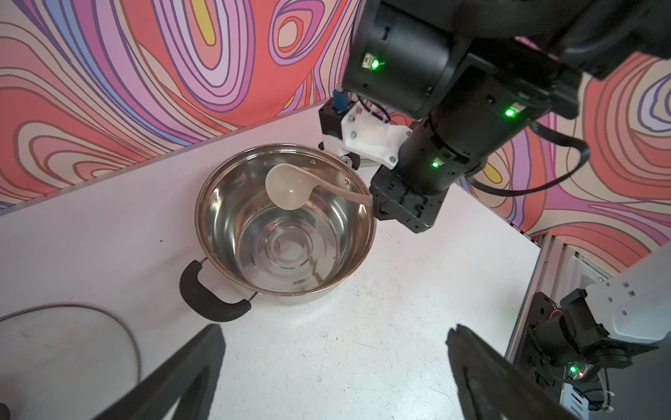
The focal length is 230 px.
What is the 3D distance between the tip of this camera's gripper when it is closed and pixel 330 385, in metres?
0.300

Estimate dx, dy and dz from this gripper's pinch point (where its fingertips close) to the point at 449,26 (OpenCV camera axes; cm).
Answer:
(5.9, -13.9, 2.8)

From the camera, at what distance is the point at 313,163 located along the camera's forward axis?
1.422 feet

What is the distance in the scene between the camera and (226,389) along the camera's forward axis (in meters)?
0.304

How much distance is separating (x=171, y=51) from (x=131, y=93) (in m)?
0.103

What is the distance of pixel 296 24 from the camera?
0.588 metres

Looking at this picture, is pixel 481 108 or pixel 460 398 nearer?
pixel 460 398

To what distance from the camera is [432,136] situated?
0.177 metres

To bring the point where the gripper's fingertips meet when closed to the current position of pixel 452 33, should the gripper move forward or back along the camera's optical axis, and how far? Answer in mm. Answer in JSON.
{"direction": "forward", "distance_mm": 31}

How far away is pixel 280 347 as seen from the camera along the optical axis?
34.4 cm

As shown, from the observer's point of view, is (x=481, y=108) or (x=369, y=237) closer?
(x=481, y=108)

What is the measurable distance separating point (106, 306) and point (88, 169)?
0.895 feet

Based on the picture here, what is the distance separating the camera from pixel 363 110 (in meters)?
0.233

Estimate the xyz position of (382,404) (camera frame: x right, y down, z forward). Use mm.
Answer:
(64, 262, 330)

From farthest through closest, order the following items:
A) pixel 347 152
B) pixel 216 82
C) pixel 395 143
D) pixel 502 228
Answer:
pixel 502 228
pixel 216 82
pixel 347 152
pixel 395 143

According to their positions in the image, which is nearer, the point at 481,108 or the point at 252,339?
the point at 481,108

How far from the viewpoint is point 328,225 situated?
486 mm

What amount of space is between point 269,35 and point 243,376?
63.9cm

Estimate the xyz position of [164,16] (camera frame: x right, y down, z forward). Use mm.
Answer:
(-296, -304, 402)

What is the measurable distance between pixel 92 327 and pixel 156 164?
297 millimetres

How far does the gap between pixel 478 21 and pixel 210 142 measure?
600mm

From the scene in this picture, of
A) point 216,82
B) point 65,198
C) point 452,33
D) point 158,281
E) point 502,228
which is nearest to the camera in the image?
point 452,33

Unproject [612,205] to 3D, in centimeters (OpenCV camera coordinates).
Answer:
(60.6, -0.2, 51.4)

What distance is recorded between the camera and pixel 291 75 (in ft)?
2.186

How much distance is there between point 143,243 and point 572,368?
2.426ft

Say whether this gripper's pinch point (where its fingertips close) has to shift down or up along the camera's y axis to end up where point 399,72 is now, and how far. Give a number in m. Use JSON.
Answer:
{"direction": "up", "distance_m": 0.122}

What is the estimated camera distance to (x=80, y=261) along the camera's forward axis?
0.355 meters
